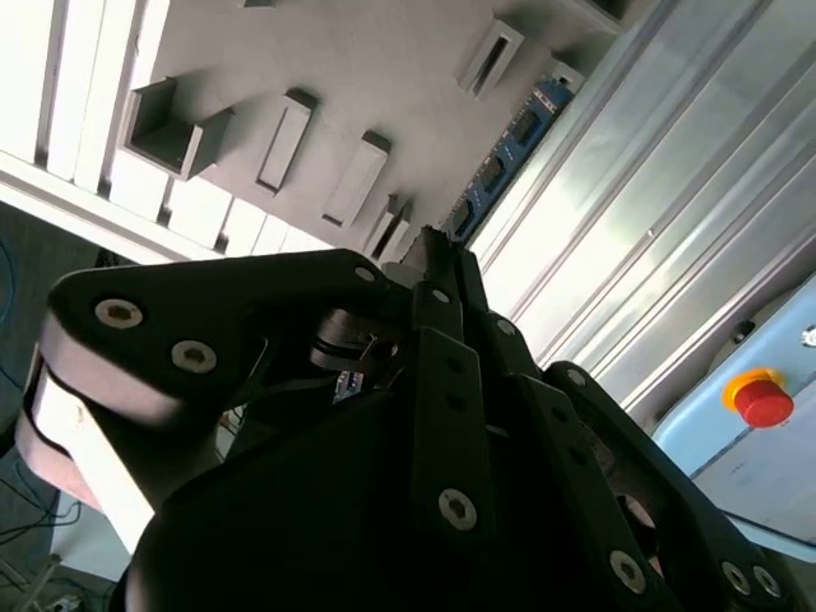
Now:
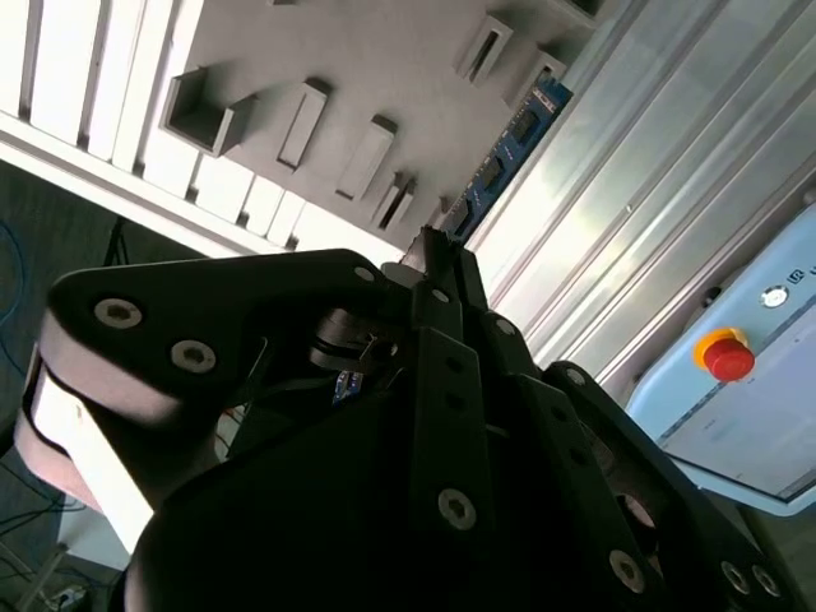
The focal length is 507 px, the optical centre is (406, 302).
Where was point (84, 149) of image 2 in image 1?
[43, 168]
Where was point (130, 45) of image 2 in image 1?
[89, 52]
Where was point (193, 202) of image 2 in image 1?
[165, 225]
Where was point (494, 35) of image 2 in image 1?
[502, 41]
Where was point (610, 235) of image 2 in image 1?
[629, 263]
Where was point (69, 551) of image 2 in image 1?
[62, 562]
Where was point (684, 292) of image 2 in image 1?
[713, 320]
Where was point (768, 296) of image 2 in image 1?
[809, 334]
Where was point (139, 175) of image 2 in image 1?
[105, 196]
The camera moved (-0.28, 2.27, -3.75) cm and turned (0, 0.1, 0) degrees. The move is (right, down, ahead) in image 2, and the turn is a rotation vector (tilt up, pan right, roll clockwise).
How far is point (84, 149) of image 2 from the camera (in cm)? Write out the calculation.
In image 1: (43, 168)
Lens distortion: small
Without the rotation = (43, 168) rotated by (0, -0.1, 0) degrees = (42, 168)
Disparity in x = 42 - 84 = -42 px
Pixels from centre = 42 - 406 = -364 px
Depth = (focal length * move right - pixels from centre * move ahead) / disparity = (507 * (-0.28) - (-364) * (-3.75)) / (-42) = (-141.96 - 1365) / (-42) = -1506.96 / (-42) = 35.9 cm
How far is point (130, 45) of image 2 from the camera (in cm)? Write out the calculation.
In image 1: (89, 52)
Lens distortion: small
Without the rotation = (89, 52) rotated by (0, -0.1, 0) degrees = (88, 52)
Disparity in x = 88 - 130 = -42 px
Pixels from centre = 88 - 406 = -318 px
Depth = (focal length * move right - pixels from centre * move ahead) / disparity = (507 * (-0.28) - (-318) * (-3.75)) / (-42) = (-141.96 - 1192.5) / (-42) = -1334.46 / (-42) = 31.8 cm
